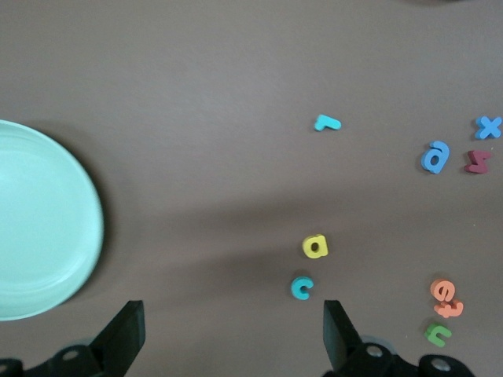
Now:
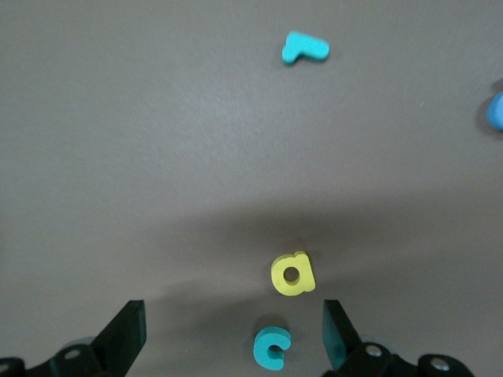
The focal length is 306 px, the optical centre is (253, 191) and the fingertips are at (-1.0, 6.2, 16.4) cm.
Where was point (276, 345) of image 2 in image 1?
[305, 286]
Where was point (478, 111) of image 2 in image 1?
[416, 159]
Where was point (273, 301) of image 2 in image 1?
[303, 261]
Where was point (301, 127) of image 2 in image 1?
[322, 164]
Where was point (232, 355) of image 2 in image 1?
[276, 291]
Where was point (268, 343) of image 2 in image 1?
[300, 285]
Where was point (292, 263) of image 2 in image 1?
[316, 240]
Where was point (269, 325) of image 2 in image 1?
[301, 275]
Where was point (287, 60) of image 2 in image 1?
[318, 129]
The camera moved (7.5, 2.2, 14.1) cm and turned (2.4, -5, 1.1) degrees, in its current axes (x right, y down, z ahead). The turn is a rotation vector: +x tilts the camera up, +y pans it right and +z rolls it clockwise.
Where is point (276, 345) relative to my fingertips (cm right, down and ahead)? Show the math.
Match in image 1: (305, 286)
Lens distortion: small
Without the rotation = (305, 286) rotated by (-2.4, 5, -1.1) degrees = (336, 301)
Shift in x = 336 − 276 = 60 px
Pixels from centre = 336 − 253 = 83 px
Depth = (focal length × move right − pixels from centre × move ahead) / shift = (306 × 7.5 − 83 × 14.1) / 60 = (2295 − 1170.3) / 60 = 1124.7 / 60 = 18.7 cm
Right of the camera = (x − centre x) × depth / focal length = (276 − 253) × 18.7 / 306 = 1.4 cm
Down from the camera = (y − centre y) × depth / focal length = (345 − 191) × 18.7 / 306 = 9.4 cm
Offset = (right, down, depth) − fingertips = (1.4, 9.4, 18.7) − (-1.0, 6.2, 16.4) = (2.4, 3.2, 2.3) cm
Between the fingers? no
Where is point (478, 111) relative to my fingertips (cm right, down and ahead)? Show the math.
Match in image 1: (416, 159)
Lens distortion: small
Without the rotation = (416, 159) rotated by (-2.4, 5, -1.1) degrees = (451, 167)
Shift in y = 167 − 111 = 56 px
Pixels from centre = 167 − 191 = -24 px
Depth = (focal length × move down − pixels from centre × move ahead) / shift = (306 × 2.2 − (-24) × 14.1) / 56 = (673.2 − (-338.4)) / 56 = 1011.6 / 56 = 18.1 cm
Right of the camera ≈ 13.5 cm
Down from the camera ≈ -4.8 cm
Offset = (right, down, depth) − fingertips = (13.5, -4.8, 18.1) − (-1.0, 6.2, 16.4) = (14.5, -11.0, 1.7) cm
Between the fingers? no
